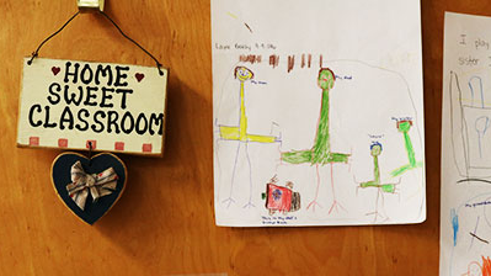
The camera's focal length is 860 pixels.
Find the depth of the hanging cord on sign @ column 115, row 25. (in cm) 92.1 centimetres
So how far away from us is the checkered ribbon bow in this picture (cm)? 89.6 centimetres
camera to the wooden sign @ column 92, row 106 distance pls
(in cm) 89.7 centimetres
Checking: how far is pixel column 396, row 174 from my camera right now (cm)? 94.3 centimetres
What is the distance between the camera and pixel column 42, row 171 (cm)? 91.7 centimetres
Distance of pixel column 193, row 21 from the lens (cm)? 92.9 centimetres
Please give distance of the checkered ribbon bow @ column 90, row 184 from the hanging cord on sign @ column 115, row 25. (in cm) 17.4 centimetres
